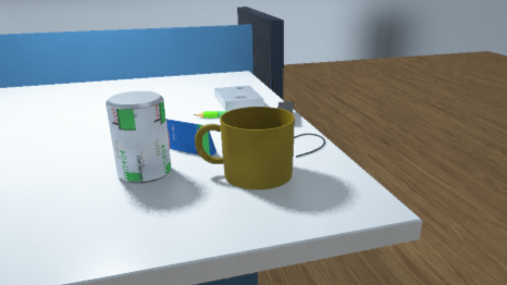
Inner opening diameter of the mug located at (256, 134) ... 9.6 centimeters
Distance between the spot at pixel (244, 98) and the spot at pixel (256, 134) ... 38.8 centimeters
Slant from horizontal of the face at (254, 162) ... 89°
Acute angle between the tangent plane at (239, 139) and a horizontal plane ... 90°
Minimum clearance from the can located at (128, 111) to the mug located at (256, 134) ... 3.8 centimeters
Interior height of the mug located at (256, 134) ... 8.1 centimeters
